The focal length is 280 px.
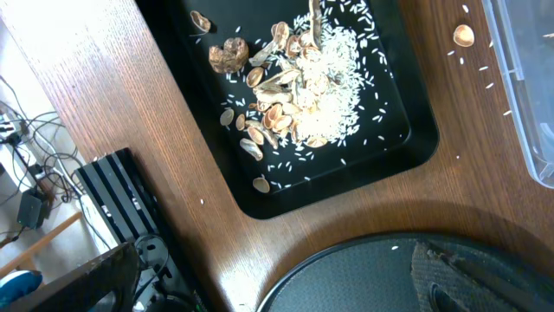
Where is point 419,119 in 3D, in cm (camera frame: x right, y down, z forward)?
(12.8, -3.4, 25.2)

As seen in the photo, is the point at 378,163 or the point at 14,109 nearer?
the point at 378,163

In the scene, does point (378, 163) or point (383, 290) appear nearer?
point (378, 163)

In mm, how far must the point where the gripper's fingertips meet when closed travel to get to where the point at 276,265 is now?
253

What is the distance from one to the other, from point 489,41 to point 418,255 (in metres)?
0.246

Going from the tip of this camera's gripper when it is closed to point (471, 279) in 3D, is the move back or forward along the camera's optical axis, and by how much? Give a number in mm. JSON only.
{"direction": "back", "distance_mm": 28}

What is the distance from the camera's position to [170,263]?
315 millimetres

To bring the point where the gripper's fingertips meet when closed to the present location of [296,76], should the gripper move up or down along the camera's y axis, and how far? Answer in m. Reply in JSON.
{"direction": "up", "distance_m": 0.110}

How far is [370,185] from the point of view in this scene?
291mm

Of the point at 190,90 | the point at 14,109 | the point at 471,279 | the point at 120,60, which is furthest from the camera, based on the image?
the point at 14,109

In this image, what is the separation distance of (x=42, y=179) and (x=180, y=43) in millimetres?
1356

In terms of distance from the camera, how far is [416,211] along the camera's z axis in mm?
292

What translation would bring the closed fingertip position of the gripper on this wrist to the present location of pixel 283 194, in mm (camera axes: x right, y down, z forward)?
(7, 7, 204)

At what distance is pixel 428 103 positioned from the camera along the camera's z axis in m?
0.232

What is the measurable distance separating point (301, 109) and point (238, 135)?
0.070 metres

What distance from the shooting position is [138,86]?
0.960 feet

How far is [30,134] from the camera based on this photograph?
1.183 m

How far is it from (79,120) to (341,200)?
0.995 feet

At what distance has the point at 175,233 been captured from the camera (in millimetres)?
335

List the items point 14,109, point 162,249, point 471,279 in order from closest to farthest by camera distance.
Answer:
point 471,279 → point 162,249 → point 14,109

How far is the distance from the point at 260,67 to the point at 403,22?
12.9cm

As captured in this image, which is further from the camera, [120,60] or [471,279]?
[120,60]

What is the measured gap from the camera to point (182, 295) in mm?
317

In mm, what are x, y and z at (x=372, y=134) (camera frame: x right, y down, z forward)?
(93, -21, 276)

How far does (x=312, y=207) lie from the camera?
1.000ft

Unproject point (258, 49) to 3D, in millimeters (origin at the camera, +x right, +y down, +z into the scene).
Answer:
(-19, -102, 268)

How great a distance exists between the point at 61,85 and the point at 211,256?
0.255 m
